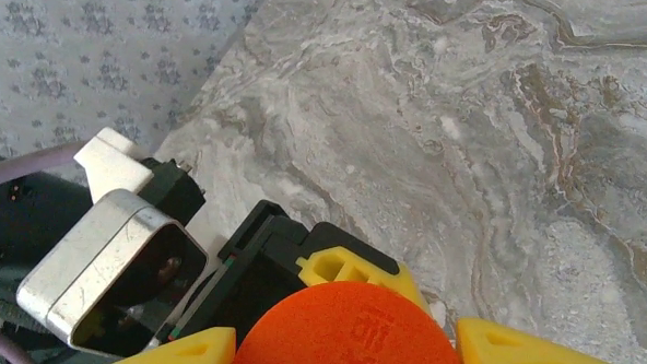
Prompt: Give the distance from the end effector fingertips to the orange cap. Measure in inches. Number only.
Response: 0.5

